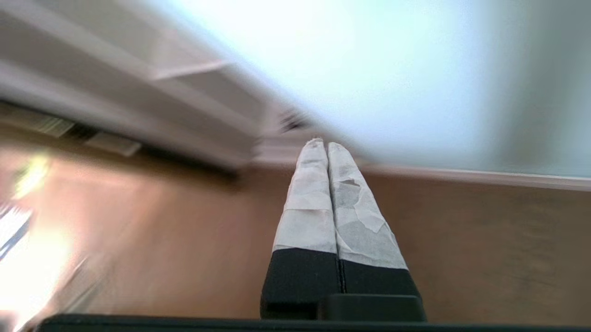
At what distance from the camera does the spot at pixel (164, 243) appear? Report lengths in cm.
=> 140.2cm, roughly.
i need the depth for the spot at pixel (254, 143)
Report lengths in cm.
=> I'd say 101.0cm.
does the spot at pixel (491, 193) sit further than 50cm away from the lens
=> yes
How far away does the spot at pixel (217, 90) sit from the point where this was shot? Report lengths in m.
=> Its depth is about 0.856m.
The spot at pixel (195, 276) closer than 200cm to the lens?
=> yes
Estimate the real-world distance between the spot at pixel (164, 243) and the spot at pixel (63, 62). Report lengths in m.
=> 1.025m or so.
